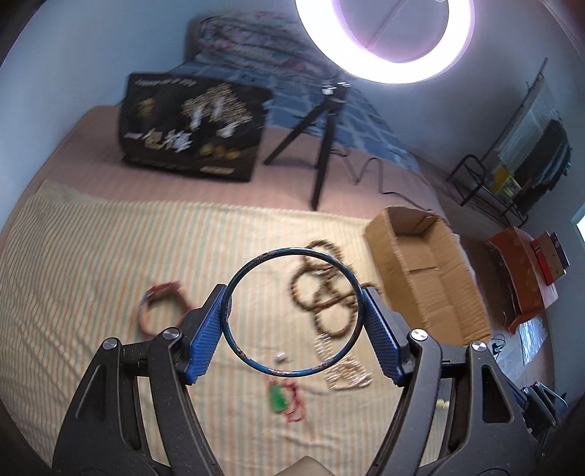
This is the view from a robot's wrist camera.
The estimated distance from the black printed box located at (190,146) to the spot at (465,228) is 67.2 in.
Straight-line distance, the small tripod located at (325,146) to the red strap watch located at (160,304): 11.9 in.
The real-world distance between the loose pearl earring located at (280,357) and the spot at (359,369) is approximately 3.8 in.
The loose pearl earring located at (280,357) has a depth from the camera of 8.2 in.
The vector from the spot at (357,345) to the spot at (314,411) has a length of 3.8 in.
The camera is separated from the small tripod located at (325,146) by 12.6 in.
